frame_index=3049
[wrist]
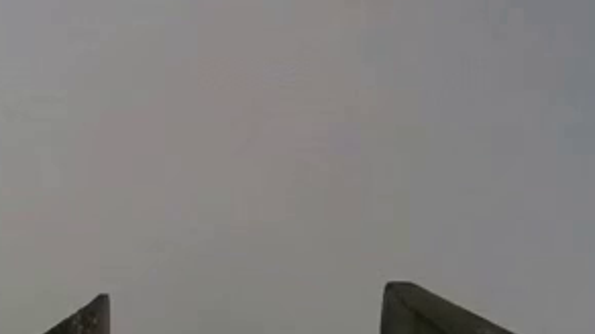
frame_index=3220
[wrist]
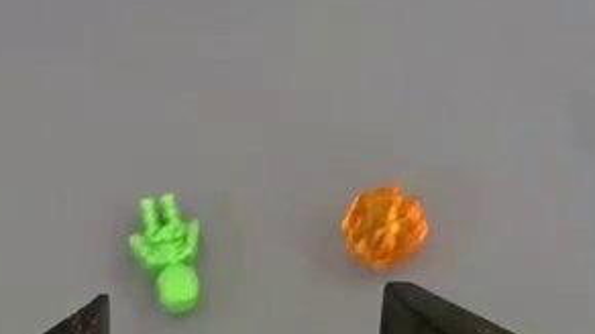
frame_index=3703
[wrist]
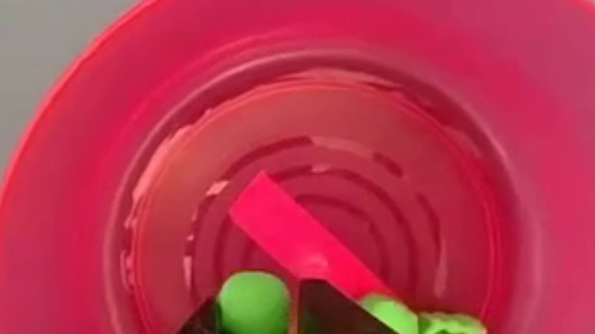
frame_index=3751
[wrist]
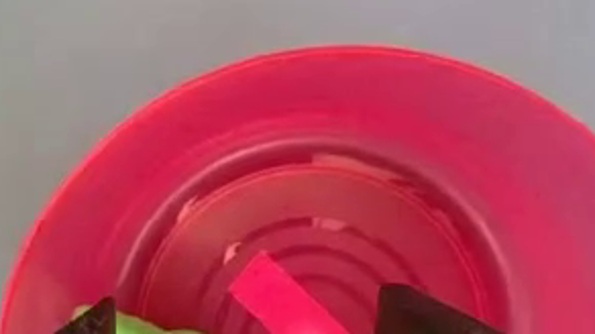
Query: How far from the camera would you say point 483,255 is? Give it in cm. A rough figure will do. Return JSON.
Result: {"value_cm": 15}
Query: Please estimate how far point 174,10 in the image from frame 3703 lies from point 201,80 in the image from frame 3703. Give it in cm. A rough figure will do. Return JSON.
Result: {"value_cm": 3}
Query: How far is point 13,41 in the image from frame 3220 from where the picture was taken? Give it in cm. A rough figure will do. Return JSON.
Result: {"value_cm": 23}
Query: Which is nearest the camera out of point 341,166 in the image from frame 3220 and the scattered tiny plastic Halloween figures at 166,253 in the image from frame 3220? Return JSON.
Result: {"value": "scattered tiny plastic Halloween figures at 166,253 in the image from frame 3220"}
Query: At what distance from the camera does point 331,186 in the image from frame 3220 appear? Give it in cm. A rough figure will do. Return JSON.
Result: {"value_cm": 22}
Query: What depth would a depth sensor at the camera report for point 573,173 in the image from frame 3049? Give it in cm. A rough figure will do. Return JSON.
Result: {"value_cm": 26}
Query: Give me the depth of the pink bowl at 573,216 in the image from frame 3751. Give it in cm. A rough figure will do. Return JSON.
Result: {"value_cm": 13}
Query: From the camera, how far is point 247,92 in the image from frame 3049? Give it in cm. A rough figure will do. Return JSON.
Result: {"value_cm": 25}
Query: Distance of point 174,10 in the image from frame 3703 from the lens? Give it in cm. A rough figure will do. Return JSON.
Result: {"value_cm": 10}
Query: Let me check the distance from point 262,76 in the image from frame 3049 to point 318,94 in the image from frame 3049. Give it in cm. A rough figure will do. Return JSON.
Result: {"value_cm": 2}
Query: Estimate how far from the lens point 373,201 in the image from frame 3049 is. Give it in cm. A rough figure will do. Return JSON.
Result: {"value_cm": 25}
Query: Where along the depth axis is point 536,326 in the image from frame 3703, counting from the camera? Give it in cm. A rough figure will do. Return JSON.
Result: {"value_cm": 14}
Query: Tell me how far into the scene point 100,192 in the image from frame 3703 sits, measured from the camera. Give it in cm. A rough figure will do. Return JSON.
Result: {"value_cm": 13}
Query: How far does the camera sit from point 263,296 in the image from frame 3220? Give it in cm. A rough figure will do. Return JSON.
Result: {"value_cm": 19}
